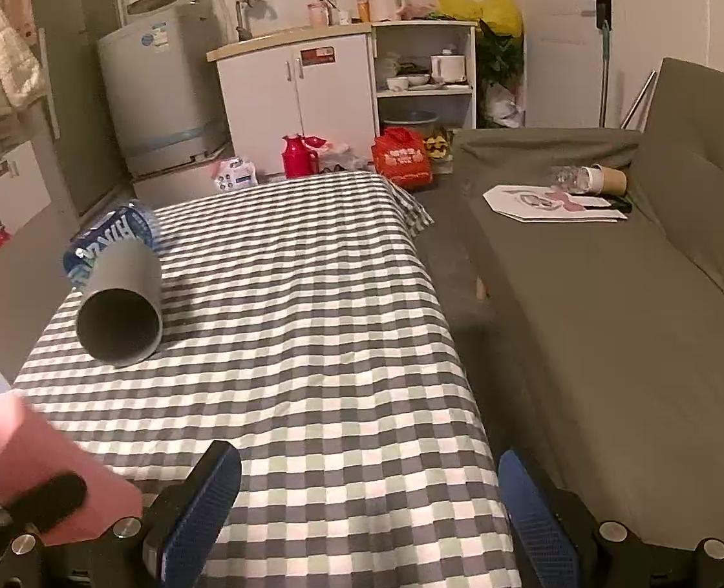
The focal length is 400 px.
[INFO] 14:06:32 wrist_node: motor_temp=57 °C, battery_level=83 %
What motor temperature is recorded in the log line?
The recorded motor temperature is 57 °C.

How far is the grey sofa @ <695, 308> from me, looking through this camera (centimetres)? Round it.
55 cm

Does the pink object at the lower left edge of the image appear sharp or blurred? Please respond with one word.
Blurred

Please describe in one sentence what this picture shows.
The picture shows an indoor room in which a table with a checkered cloth, holding a grey cylinder and a blue-and-white item, stands beside a grey sofa, with white cabinets and a washing machine in the background.

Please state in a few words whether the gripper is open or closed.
The gripper is open.

